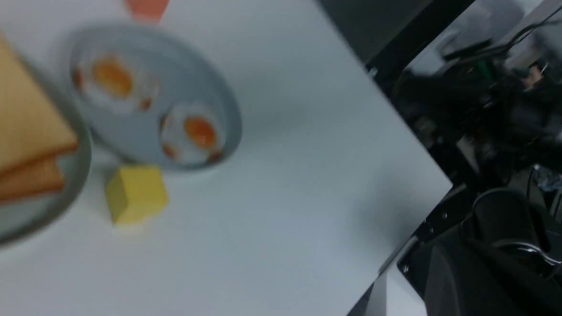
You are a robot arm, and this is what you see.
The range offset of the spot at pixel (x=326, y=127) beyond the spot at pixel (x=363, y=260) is 13cm.
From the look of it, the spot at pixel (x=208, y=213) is 43cm from the camera.
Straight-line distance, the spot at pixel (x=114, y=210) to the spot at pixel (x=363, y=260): 31cm.
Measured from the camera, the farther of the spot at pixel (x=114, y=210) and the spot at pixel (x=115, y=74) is the spot at pixel (x=115, y=74).
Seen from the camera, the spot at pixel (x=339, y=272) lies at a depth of 50cm.
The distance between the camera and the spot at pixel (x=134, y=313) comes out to 34cm.
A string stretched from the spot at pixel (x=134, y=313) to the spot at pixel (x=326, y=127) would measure 41cm.
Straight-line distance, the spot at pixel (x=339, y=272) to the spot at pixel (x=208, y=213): 17cm.
